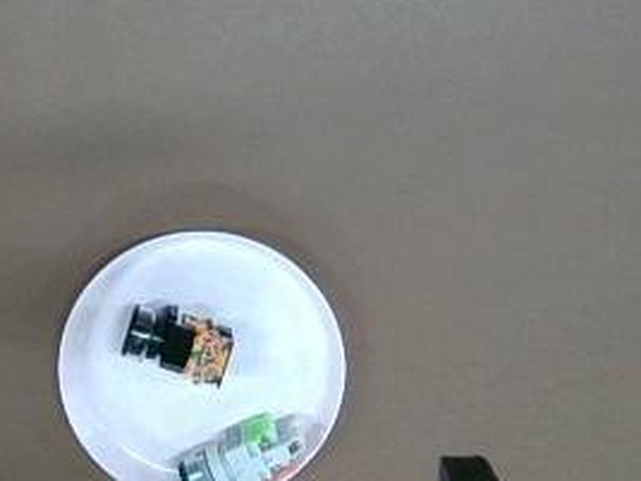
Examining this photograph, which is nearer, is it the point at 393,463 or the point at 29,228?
the point at 29,228

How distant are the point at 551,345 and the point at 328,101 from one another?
0.723ft

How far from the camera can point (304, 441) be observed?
2.012 ft

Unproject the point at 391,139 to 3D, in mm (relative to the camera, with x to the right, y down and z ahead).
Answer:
(44, -65, 598)

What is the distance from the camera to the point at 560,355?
25.28 inches

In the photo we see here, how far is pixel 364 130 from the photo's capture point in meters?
0.595

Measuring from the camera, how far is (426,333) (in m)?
0.629

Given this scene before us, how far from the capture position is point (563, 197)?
2.029ft

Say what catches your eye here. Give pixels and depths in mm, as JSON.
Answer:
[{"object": "white plate", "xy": [151, 419], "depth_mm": 621}]

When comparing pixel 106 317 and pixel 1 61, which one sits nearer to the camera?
pixel 1 61

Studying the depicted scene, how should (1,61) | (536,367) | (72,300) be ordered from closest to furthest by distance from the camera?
(1,61)
(72,300)
(536,367)

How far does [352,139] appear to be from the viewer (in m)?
0.596

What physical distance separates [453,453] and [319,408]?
98 millimetres

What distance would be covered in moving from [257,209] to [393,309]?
112mm

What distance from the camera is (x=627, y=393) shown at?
0.653 m

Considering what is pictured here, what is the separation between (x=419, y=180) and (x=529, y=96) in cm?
8.8

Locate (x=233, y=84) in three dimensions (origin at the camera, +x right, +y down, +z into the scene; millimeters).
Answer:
(-56, -99, 580)

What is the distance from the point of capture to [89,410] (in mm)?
609
